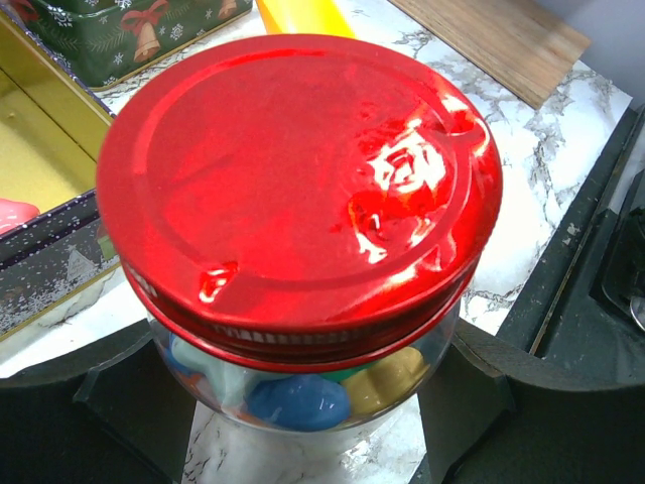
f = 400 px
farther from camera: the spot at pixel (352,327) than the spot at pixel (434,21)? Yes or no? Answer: No.
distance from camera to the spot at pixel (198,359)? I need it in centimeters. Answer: 6.9
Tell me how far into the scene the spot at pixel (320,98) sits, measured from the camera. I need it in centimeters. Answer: 6.8
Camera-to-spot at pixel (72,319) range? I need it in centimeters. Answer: 15.8
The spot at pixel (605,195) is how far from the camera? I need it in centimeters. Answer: 36.2
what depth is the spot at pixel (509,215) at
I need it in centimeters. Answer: 28.2
